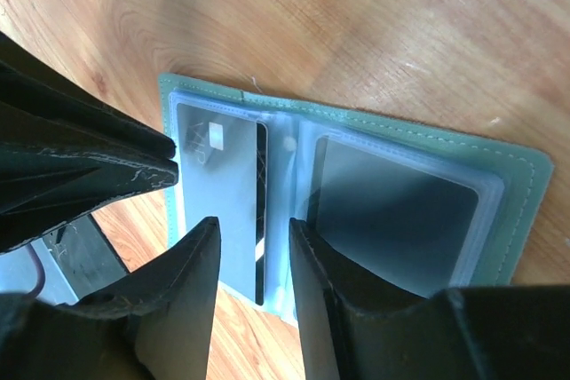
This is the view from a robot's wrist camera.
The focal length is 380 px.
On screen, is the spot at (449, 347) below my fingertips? yes
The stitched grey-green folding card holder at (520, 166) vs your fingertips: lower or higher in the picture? higher
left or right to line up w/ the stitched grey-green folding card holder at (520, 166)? right
